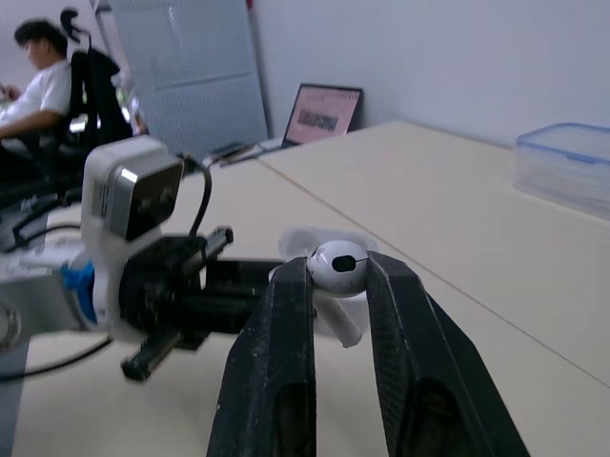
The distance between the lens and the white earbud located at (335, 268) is 98 mm.
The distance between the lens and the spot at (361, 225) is 505 mm.
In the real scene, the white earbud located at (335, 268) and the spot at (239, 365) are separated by 41 mm, point to point.
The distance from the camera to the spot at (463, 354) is 64 mm.
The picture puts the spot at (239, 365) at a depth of 64 mm.
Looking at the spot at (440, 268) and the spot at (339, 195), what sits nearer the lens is the spot at (440, 268).
